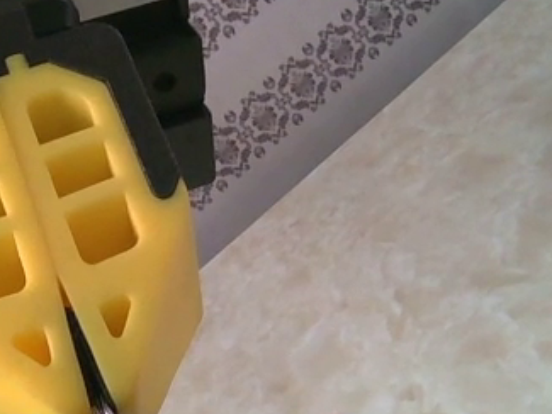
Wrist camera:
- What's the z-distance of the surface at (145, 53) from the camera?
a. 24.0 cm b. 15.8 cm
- b.
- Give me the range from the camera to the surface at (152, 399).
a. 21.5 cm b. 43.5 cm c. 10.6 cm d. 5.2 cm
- c.
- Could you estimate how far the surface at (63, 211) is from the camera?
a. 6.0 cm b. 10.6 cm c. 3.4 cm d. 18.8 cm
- b.
